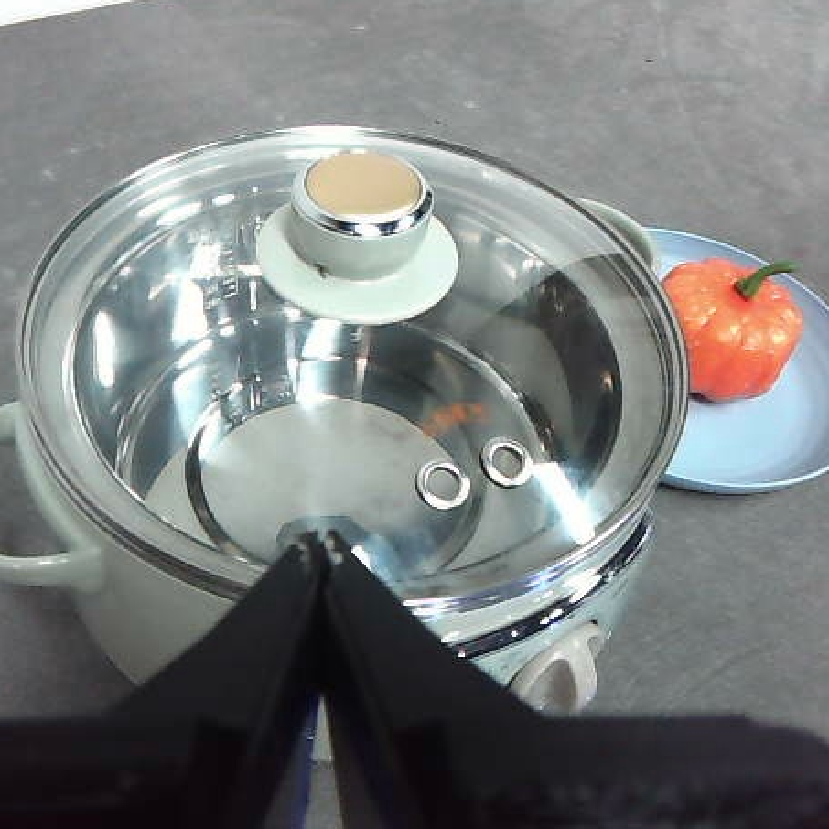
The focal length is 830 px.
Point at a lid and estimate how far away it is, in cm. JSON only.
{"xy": [482, 434], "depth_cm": 37.6}
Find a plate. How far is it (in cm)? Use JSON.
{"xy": [775, 440], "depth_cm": 45.3}
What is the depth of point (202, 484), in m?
0.38
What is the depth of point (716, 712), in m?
0.36
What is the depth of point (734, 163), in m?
0.63
